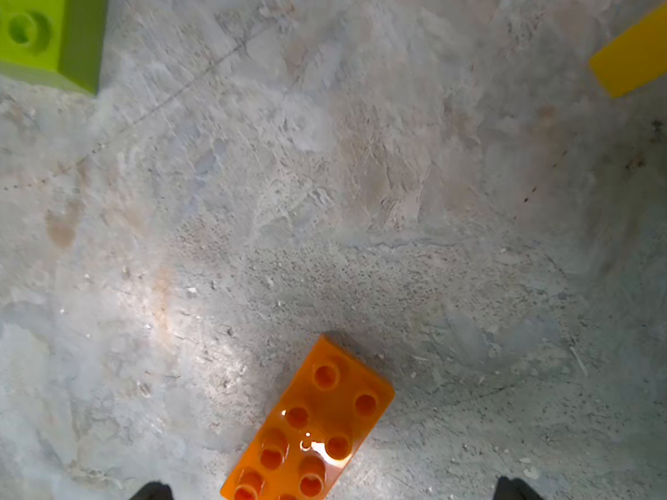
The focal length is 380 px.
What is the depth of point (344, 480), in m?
0.143
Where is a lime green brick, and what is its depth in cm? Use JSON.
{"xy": [30, 10], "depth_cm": 11.0}
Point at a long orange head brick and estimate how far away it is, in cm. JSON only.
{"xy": [336, 398], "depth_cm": 12.8}
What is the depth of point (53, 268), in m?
0.134
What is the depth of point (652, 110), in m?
0.130
